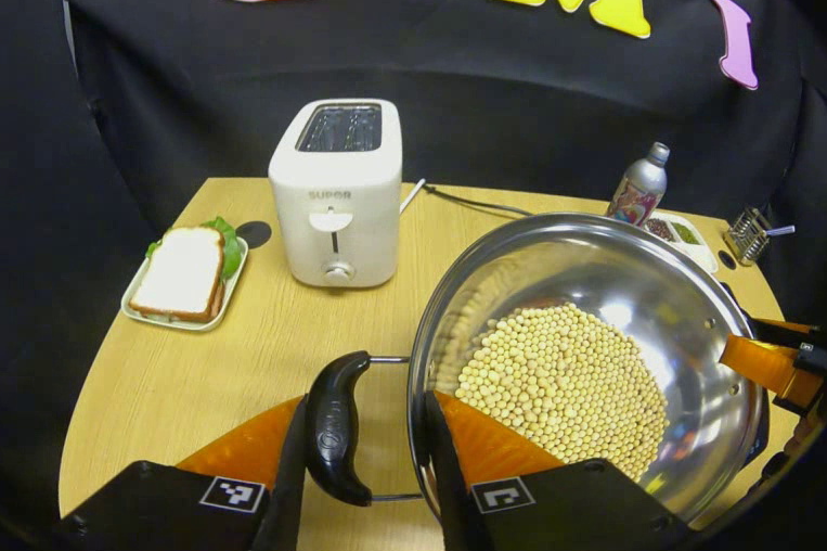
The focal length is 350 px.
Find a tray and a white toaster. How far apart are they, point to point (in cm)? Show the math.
Tray: pixel (167, 320), depth ~ 31.7 cm
White toaster: pixel (335, 161), depth ~ 29.1 cm
Gap in the image plane ~ 25.7 cm
Depth gap = 31.7 - 29.1 = 2.6 cm
Straight-line distance = sqrt(gap in the image plane**2 + depth gap**2) = sqrt(25.7**2 + 2.6**2) = 25.8 cm
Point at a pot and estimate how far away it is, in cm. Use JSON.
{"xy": [557, 258], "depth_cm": 21.6}
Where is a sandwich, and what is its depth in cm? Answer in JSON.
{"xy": [195, 255], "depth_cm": 35.3}
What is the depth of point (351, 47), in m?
0.469
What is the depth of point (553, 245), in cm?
20.9
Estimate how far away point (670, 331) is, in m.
0.197
